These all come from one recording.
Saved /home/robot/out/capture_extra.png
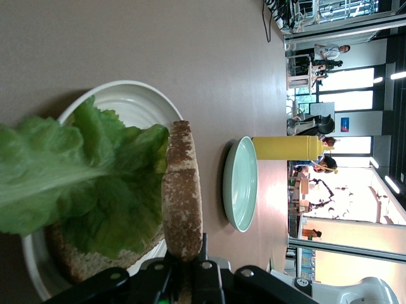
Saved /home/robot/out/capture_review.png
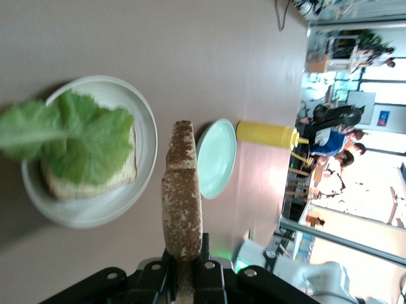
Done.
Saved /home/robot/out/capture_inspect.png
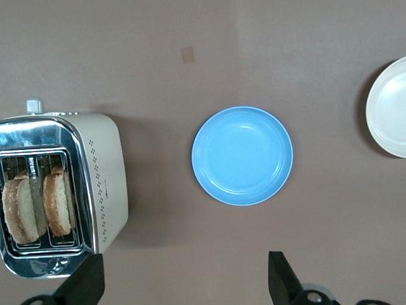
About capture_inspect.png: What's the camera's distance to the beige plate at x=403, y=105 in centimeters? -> About 53.2 cm
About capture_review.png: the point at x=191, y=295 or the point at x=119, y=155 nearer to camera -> The point at x=191, y=295
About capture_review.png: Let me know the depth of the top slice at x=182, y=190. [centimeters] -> About 13.0 cm
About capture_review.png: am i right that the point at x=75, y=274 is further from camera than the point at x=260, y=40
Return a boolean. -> False
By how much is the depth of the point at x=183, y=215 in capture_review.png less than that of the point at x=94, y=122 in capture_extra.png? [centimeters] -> 4.1 cm
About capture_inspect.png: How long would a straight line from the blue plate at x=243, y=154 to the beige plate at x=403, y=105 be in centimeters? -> About 32.5 cm
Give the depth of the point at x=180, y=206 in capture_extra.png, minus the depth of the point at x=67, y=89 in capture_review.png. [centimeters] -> -15.4 cm
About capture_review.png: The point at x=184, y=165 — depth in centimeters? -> About 14.5 cm
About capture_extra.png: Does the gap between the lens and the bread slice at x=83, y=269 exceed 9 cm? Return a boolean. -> True
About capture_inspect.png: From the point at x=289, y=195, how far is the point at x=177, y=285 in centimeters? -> About 31.9 cm
